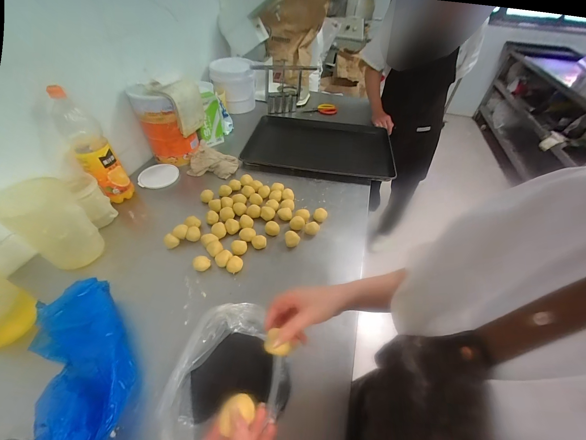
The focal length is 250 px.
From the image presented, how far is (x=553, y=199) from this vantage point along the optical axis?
0.21m

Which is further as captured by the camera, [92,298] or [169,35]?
[169,35]

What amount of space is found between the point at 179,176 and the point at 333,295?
738 millimetres

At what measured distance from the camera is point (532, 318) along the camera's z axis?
0.622ft

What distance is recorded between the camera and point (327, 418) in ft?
1.64

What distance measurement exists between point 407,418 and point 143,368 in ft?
1.60

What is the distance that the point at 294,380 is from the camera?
50.7 centimetres

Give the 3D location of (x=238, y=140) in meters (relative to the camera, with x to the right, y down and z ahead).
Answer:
(-0.322, -0.469, 1.481)

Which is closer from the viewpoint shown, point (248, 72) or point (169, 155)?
point (169, 155)

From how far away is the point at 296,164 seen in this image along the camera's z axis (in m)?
1.63

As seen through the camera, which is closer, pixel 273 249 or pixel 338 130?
pixel 273 249

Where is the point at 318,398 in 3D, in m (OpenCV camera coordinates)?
(0.051, 0.360, 0.507)

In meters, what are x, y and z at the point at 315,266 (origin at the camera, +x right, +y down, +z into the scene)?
(0.064, 0.130, 0.694)

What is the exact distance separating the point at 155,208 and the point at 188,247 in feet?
0.99

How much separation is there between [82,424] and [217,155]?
2.560ft

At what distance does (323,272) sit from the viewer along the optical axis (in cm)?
69.2

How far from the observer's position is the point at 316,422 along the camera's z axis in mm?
491

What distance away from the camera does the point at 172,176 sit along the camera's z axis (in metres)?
0.90

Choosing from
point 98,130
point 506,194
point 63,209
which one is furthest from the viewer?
point 98,130

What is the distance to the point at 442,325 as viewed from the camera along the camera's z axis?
0.27 m

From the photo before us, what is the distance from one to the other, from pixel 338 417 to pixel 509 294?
17.70 inches

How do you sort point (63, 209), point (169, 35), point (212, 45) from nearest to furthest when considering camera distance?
point (63, 209) → point (169, 35) → point (212, 45)

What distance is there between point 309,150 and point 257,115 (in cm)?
36.4
